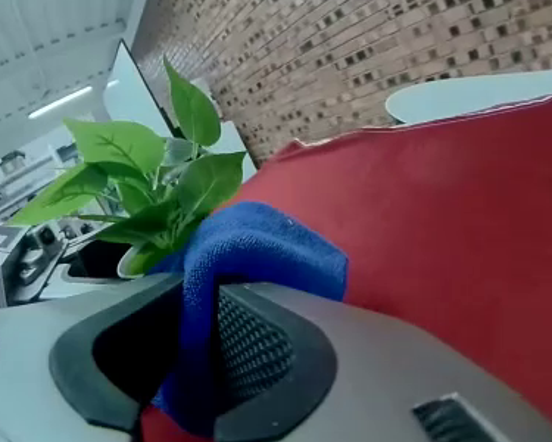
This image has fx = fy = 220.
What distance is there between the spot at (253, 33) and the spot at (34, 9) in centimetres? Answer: 266
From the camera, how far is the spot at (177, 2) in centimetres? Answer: 136
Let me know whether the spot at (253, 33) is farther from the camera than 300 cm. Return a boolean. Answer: False
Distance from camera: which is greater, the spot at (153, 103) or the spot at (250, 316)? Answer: spot at (153, 103)
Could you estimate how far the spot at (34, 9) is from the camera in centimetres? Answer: 74
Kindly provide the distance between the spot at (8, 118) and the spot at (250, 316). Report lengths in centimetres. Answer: 589
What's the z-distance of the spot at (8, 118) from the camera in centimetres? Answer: 202
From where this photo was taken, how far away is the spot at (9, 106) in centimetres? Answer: 179
